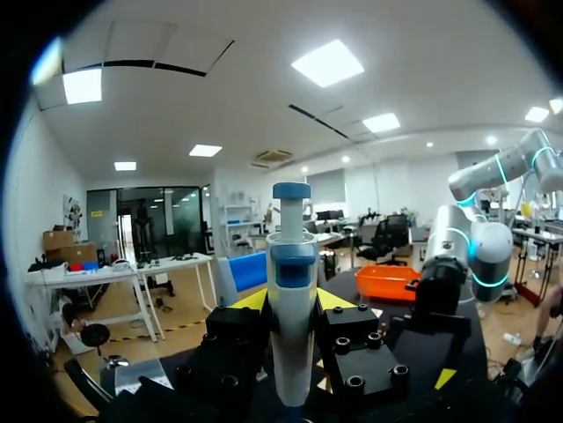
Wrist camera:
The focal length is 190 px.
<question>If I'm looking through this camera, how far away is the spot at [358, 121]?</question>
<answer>About 279.8 centimeters from the camera.</answer>
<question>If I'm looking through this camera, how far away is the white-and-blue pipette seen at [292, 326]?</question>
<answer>About 8.1 centimeters from the camera.</answer>
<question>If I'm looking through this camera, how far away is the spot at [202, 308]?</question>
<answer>About 202.0 centimeters from the camera.</answer>
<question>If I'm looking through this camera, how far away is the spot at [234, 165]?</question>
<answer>About 492.5 centimeters from the camera.</answer>
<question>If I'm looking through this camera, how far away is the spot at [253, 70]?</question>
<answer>About 148.1 centimeters from the camera.</answer>
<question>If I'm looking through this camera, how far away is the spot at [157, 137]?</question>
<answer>About 242.7 centimeters from the camera.</answer>
